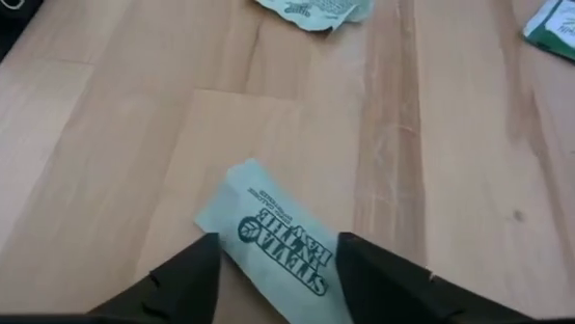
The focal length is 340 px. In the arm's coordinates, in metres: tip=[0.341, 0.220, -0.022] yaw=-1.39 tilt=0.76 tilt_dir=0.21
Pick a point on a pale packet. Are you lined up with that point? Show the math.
Pale packet: at (284, 254)
Going straight down, the gripper lands at: (277, 245)
Gap right in the image ~ 0.001 m
Gap up in the image ~ -0.006 m
Image right, in the arm's axes = (cos(yaw), sin(yaw)) = (cos(-1.39), sin(-1.39)) = (0.180, -0.984)
Image up, in the arm's axes = (-sin(yaw), cos(yaw)) = (0.984, 0.180)
Move = gap right * image right + gap up * image up = 0.001 * (0.180, -0.984) + (-0.006) * (0.984, 0.180) = (-0.006, -0.002) m
Target = tip + move = (0.341, 0.220) + (-0.006, -0.002) = (0.335, 0.218) m
Distance to move = sqrt((-0.006)**2 + (-0.002)**2) = 0.006 m
Lined up (within 0.02 m)? 0.006 < 0.02, so yes
